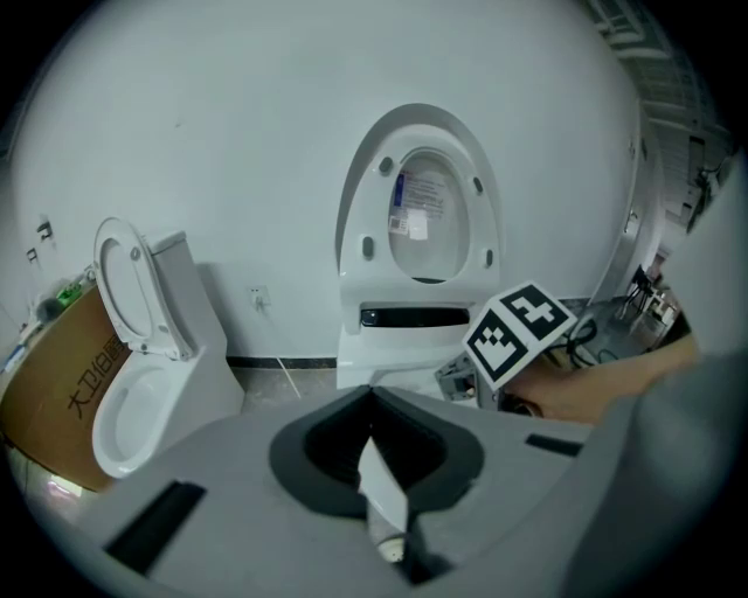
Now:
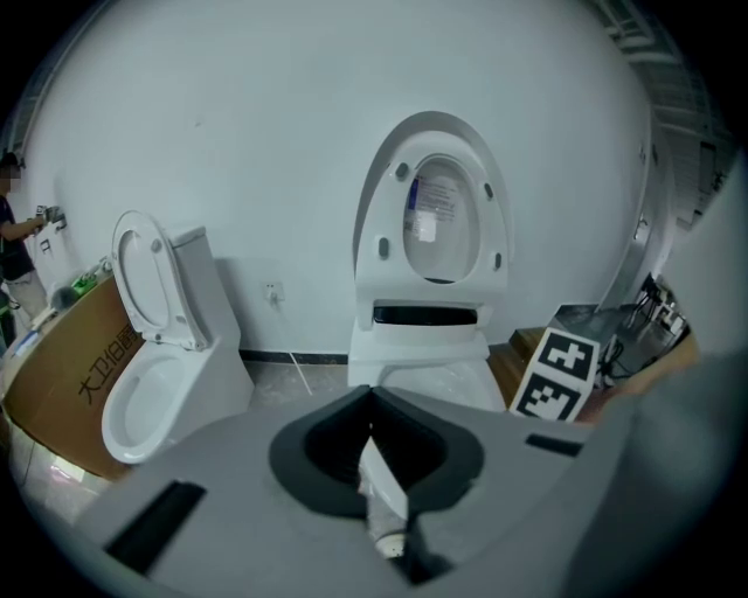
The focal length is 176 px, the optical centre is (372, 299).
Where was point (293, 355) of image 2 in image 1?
[282, 361]
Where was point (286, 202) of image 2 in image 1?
[268, 203]
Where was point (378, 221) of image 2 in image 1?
[361, 219]
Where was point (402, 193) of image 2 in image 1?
[387, 189]
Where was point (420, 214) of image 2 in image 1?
[409, 211]
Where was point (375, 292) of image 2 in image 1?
[361, 294]
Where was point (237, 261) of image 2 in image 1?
[220, 265]
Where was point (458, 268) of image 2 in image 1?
[448, 266]
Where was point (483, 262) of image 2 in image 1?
[474, 259]
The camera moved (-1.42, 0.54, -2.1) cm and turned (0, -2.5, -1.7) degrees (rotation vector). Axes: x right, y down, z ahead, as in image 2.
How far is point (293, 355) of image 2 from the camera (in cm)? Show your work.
Match in image 1: (282, 361)
Lens distortion: too large to triangulate
Estimated depth ~ 80.6 cm
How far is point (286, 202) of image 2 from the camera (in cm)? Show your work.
Match in image 1: (268, 203)
Lens distortion: too large to triangulate
Estimated depth ~ 45.3 cm
